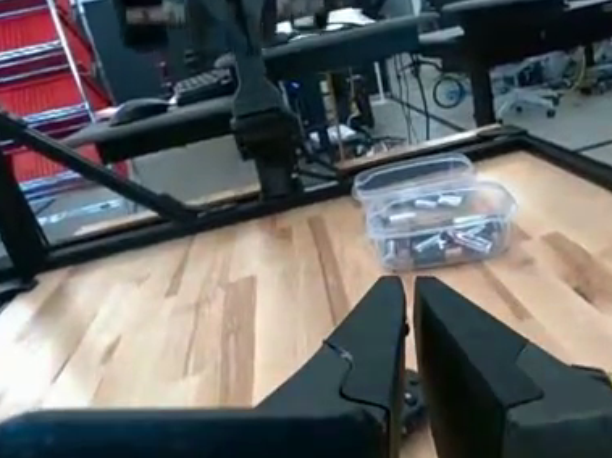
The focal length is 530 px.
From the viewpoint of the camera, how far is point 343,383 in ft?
0.207

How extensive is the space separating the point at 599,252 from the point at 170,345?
39.4 cm

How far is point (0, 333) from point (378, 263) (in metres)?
0.423

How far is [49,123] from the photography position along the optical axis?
11.202ft

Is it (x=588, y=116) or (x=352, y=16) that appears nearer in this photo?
(x=352, y=16)

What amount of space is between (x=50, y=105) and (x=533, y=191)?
342.1cm

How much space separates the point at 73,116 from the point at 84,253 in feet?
9.743

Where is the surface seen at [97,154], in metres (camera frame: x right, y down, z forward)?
(-0.402, -0.148, 1.066)

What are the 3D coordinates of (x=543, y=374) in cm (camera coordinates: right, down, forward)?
(2.9, 1.8, 6.3)

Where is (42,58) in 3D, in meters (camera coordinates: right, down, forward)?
(-1.583, -1.036, 3.315)

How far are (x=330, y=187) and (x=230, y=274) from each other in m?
0.224

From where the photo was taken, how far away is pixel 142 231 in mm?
778

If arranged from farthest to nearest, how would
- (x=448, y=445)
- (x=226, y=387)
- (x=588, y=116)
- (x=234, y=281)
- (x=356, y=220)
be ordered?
1. (x=588, y=116)
2. (x=356, y=220)
3. (x=234, y=281)
4. (x=226, y=387)
5. (x=448, y=445)

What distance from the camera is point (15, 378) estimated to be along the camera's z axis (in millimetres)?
512

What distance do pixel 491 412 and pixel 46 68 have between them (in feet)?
12.390

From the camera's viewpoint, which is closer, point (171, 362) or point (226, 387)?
point (226, 387)

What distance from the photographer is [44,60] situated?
10.887 feet

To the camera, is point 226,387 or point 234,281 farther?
point 234,281

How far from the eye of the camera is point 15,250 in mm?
758

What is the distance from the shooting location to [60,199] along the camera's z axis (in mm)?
3524

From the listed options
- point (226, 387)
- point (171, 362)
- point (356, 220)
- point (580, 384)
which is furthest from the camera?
point (356, 220)

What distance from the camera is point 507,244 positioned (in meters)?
0.498

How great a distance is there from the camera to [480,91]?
1359 millimetres
